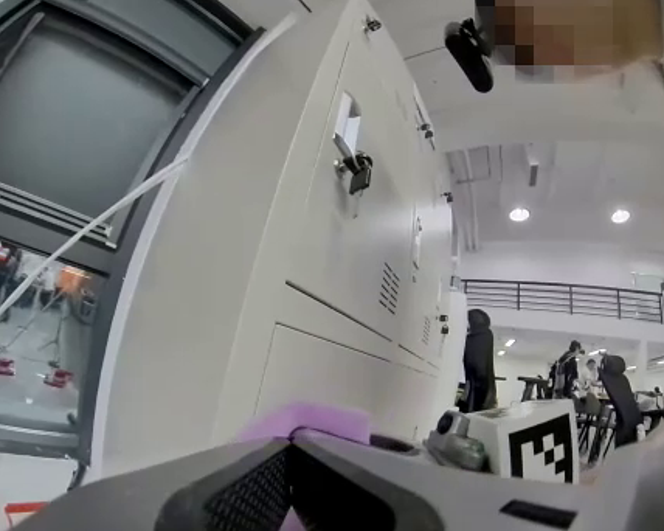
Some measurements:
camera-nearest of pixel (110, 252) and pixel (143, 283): pixel (143, 283)
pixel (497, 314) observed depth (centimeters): 566
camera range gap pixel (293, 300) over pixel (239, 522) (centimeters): 13
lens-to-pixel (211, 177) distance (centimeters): 30
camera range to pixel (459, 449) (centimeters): 12
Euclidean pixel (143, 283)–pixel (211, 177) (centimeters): 24
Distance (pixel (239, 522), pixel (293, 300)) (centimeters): 15
